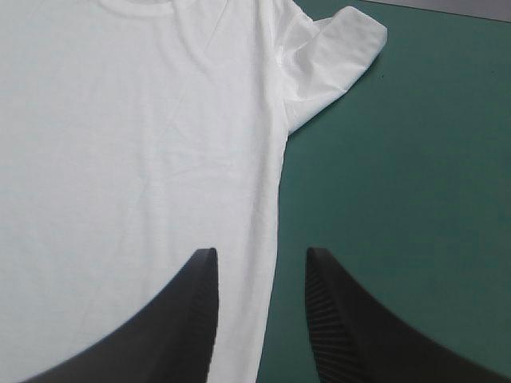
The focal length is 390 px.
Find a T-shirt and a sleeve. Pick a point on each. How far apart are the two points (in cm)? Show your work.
T-shirt: at (149, 113), depth ~ 47.6 cm
Sleeve: at (323, 55), depth ~ 53.0 cm
Difference in the image plane ~ 23.5 cm
Depth difference = 53.0 - 47.6 = 5.4 cm
Total distance = sqrt(difference in the image plane**2 + depth difference**2) = sqrt(23.5**2 + 5.4**2) = 24.1 cm
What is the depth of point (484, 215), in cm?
41.3
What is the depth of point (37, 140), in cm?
45.3
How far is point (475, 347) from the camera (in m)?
0.349
